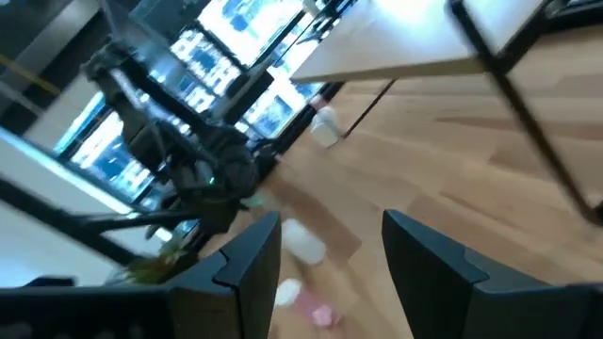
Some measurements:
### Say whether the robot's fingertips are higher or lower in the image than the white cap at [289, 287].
Higher.

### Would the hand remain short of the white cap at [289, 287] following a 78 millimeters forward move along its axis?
Yes.

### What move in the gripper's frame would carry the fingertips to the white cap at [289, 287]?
1.1 inches left; 5.9 inches down; 5.4 inches forward.

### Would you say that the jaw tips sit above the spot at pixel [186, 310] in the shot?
Yes.

